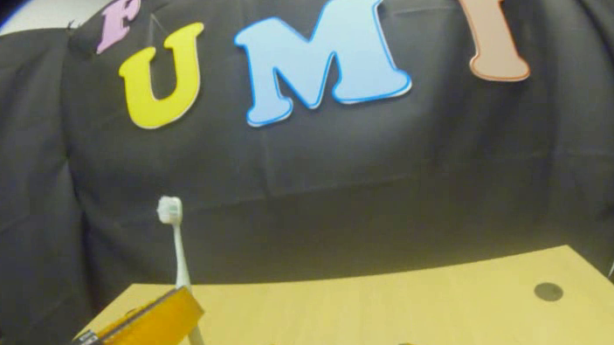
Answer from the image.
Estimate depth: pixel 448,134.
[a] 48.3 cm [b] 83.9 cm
[a]
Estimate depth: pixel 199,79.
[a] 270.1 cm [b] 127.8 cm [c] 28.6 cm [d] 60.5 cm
[d]
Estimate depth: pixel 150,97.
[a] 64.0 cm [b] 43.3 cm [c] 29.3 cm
[a]
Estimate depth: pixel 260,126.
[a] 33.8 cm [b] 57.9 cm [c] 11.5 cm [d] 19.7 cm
[b]
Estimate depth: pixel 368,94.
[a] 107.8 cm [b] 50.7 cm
[b]
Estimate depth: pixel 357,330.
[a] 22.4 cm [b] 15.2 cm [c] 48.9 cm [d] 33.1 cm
[d]
